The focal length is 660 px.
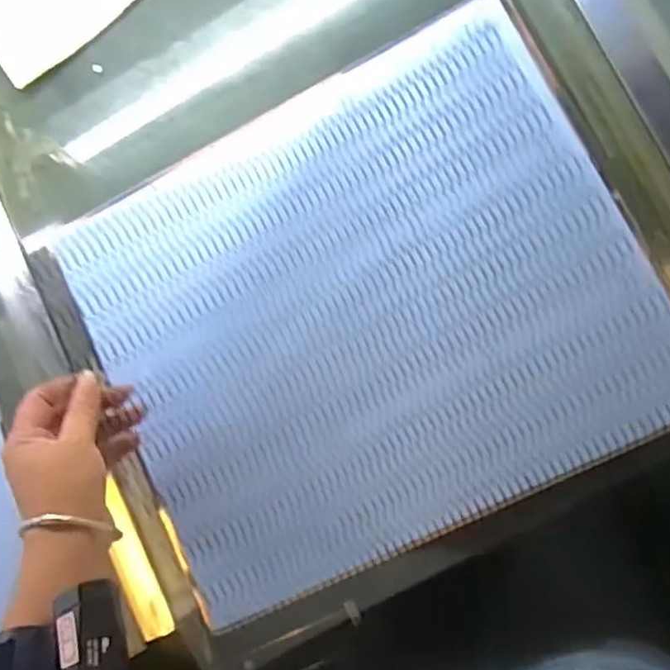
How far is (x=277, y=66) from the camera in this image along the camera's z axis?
533 mm

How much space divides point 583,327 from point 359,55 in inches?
10.52

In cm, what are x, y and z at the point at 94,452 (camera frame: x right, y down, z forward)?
(-15.9, 7.7, 42.9)

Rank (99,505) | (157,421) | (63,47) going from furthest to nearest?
(63,47), (157,421), (99,505)

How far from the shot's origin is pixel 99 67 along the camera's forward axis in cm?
55.9

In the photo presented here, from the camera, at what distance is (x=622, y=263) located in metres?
0.47

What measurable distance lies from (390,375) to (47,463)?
24.5 cm

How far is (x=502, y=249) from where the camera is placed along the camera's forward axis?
0.49 meters

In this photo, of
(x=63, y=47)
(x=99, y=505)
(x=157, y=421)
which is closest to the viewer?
(x=99, y=505)

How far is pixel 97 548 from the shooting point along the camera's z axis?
1.330ft

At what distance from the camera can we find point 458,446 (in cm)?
48.2

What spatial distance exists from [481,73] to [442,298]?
0.546 ft

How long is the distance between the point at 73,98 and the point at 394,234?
0.30 m

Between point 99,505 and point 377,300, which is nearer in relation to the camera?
point 99,505

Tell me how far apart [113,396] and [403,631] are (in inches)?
20.72

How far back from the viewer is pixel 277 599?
0.48 metres

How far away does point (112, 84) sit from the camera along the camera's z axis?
560 millimetres

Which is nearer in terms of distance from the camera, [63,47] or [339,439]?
[339,439]

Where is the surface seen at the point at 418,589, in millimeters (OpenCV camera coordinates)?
(104, 318, 815)

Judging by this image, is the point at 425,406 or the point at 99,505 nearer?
the point at 99,505

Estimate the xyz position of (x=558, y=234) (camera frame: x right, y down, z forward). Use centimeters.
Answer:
(16.1, -7.2, 48.3)

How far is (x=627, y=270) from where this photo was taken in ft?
1.53

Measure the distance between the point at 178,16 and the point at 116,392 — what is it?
320 millimetres
